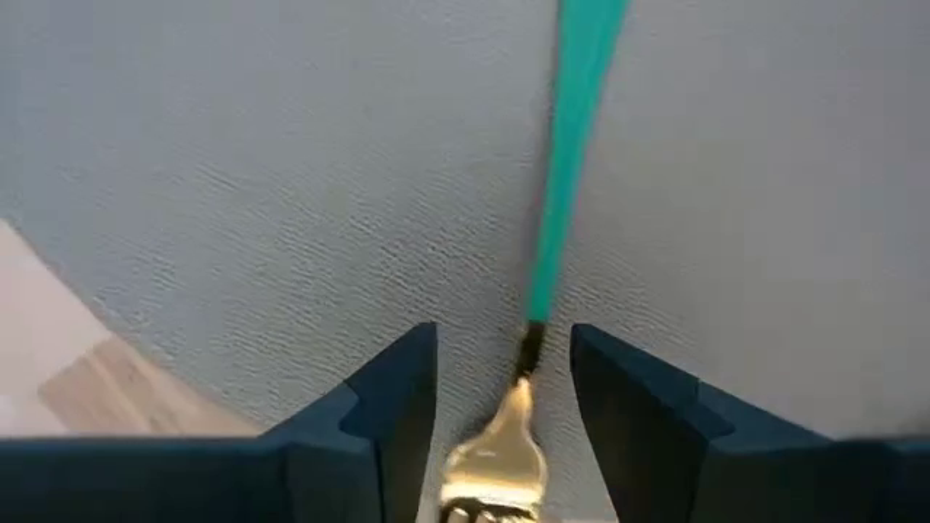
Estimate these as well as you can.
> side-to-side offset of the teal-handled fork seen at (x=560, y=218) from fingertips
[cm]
1.3 to the right
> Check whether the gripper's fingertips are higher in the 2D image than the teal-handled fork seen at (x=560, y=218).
no
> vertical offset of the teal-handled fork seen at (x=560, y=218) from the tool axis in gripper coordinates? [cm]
2.6 up
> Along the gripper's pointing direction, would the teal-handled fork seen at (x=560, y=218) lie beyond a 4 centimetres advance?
no
